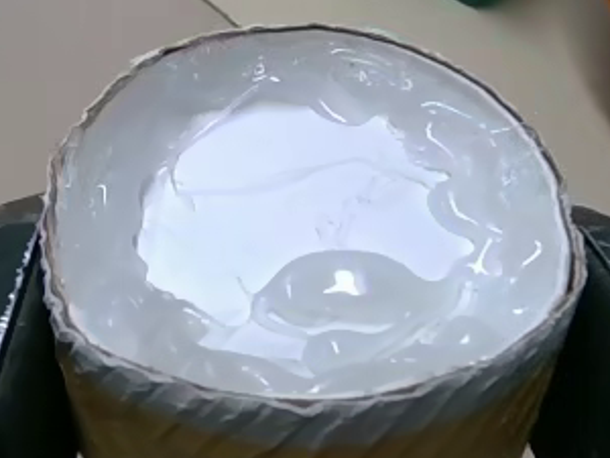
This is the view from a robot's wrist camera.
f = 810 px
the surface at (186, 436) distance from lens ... 6.6 centimeters
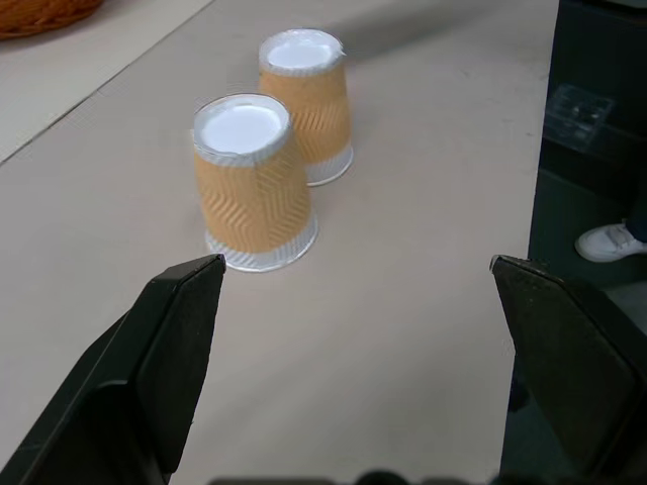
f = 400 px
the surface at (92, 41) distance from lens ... 42.3 centimeters
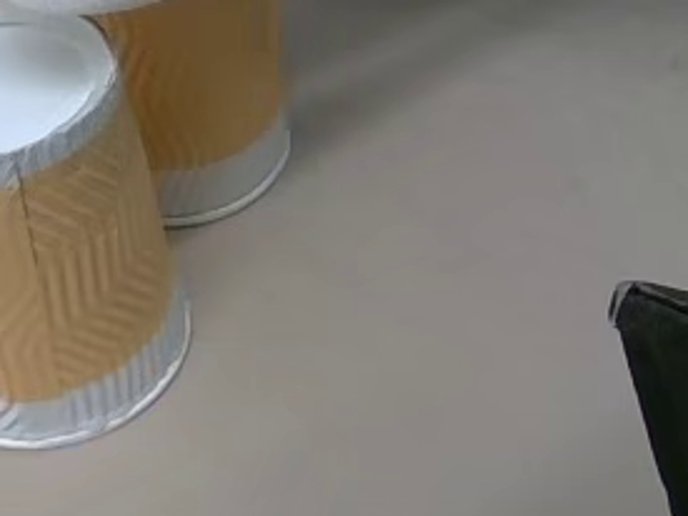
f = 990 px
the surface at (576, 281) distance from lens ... 26.6 centimeters
